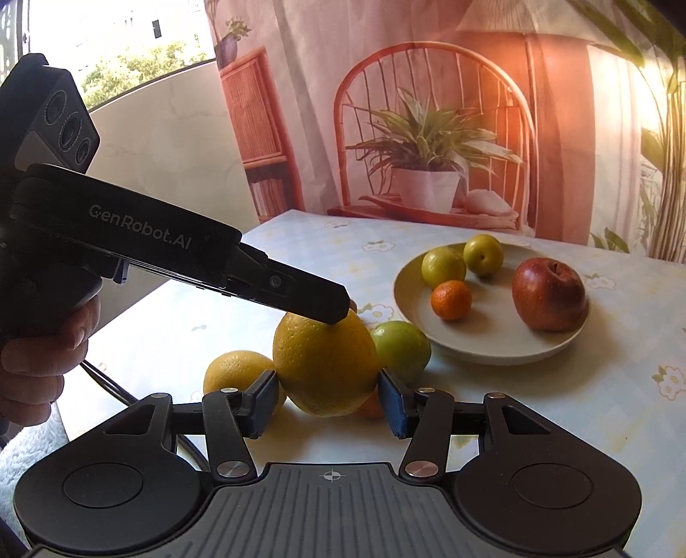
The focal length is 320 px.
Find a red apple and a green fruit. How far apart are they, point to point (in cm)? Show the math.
Red apple: at (549, 293), depth ≈ 20.3 cm
Green fruit: at (403, 349), depth ≈ 21.1 cm
Gap in the image plane ≈ 12.3 cm
Depth gap = 21.1 - 20.3 = 0.8 cm
Distance = √(gap in the image plane² + depth gap²) = √(12.3² + 0.8²) = 12.3 cm
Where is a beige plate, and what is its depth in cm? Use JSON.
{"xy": [491, 334], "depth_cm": 24.8}
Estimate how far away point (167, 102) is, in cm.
79.2
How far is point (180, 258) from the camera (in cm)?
8.6
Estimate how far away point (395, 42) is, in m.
0.42
